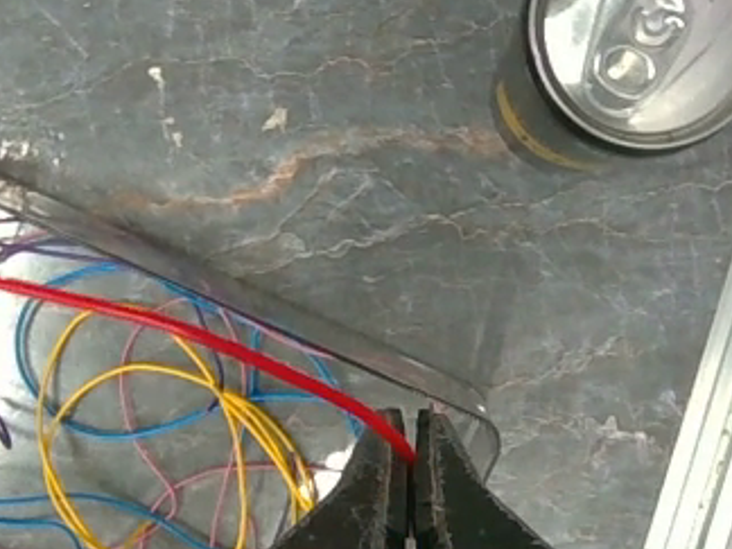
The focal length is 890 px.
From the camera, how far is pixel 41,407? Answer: about 35.5 centimetres
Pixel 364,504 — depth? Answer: about 10.3 centimetres
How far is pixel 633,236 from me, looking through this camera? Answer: about 33.9 centimetres
